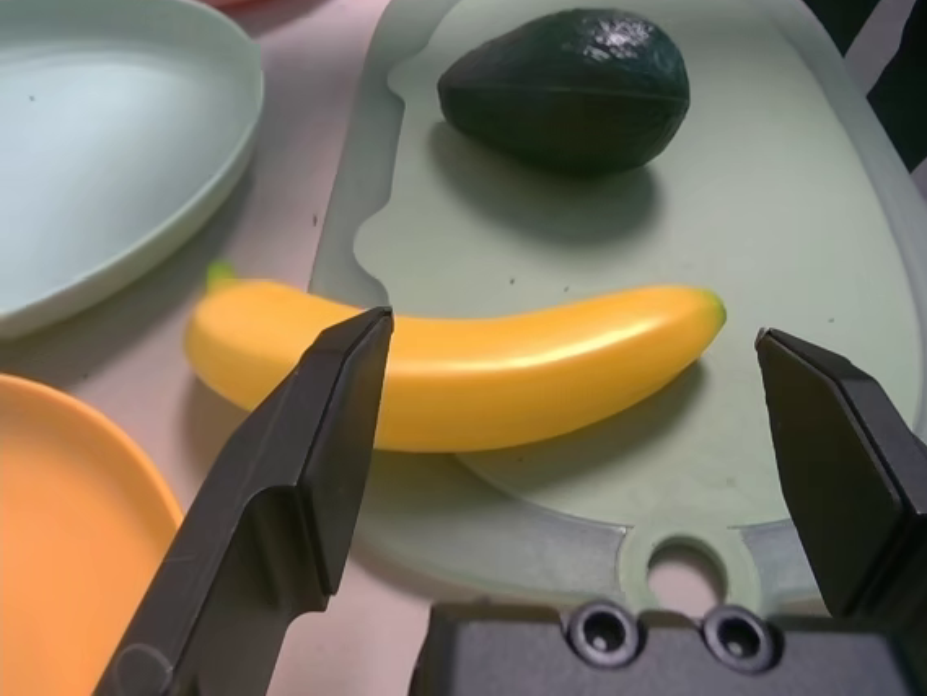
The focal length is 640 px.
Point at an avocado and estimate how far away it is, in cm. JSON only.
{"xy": [577, 92], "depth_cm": 20.1}
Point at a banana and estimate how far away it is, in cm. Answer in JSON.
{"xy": [473, 385], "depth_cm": 15.1}
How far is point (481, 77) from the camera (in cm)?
21.6
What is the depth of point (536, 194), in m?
0.24
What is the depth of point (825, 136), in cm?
25.6
